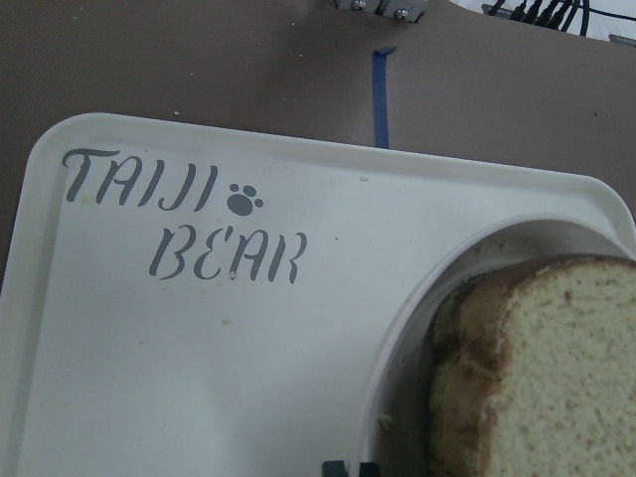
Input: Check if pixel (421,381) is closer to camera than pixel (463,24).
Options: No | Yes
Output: Yes
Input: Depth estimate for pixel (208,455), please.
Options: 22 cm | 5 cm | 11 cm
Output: 22 cm
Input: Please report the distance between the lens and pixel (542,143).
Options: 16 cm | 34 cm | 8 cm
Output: 34 cm
